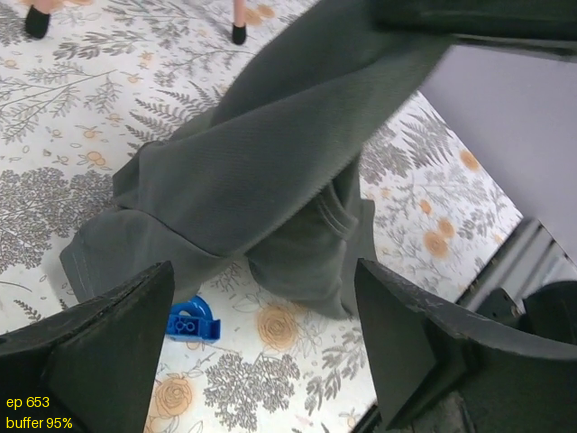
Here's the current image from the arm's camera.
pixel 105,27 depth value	412 millimetres
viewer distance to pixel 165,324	134 millimetres
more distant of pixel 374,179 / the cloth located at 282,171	pixel 374,179
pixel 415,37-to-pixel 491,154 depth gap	562 millimetres
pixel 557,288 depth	354 millimetres
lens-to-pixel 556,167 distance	608 millimetres
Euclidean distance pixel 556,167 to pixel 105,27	652 millimetres
